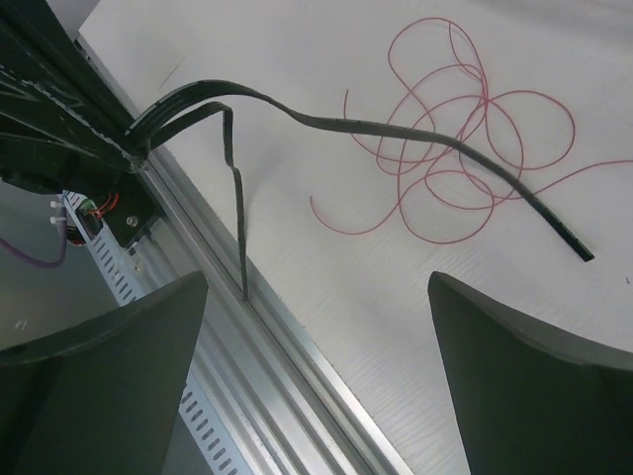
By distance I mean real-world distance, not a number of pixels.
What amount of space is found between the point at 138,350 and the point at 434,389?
0.281 m

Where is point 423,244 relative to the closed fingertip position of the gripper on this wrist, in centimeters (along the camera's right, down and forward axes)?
(9.5, -1.6, 19.2)

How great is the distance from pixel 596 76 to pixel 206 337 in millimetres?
429

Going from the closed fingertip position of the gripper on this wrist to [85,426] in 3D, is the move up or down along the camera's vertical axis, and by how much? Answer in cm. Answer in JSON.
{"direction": "down", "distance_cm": 1.9}

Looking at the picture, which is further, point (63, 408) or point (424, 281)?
point (424, 281)

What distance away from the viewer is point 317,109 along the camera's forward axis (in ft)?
1.321

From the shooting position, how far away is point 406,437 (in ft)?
1.055

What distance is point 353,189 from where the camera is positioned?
1.228ft

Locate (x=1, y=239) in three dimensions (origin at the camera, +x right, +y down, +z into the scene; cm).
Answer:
(-45.8, -0.4, 55.3)

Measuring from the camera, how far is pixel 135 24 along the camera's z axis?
534 mm

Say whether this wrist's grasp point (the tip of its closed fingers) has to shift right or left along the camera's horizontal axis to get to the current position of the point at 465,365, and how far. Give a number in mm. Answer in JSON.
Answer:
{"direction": "right", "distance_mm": 46}

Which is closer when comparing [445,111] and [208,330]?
[445,111]

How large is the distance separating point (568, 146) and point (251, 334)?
32.9 cm

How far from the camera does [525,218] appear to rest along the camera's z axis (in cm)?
31.5

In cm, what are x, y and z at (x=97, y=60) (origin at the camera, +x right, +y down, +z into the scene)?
(-32.0, -26.4, 55.4)

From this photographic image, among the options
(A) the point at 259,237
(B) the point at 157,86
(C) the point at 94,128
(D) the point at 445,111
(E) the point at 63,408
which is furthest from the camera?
(B) the point at 157,86

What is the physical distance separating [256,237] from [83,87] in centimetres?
28.3

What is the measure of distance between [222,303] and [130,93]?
1.065 ft

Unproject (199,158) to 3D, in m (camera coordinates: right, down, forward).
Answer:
(-0.139, -0.098, 0.452)

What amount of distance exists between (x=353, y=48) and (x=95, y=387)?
40.3 cm

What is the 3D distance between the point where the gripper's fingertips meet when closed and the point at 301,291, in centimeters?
23.1

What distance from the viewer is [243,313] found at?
15.62 inches

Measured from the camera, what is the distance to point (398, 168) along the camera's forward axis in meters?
0.361

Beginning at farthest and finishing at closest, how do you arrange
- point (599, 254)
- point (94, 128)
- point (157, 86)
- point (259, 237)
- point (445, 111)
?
point (157, 86)
point (259, 237)
point (445, 111)
point (599, 254)
point (94, 128)

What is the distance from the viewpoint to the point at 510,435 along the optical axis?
8.8 cm

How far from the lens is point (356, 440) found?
33.7cm

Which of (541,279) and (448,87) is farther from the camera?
(448,87)
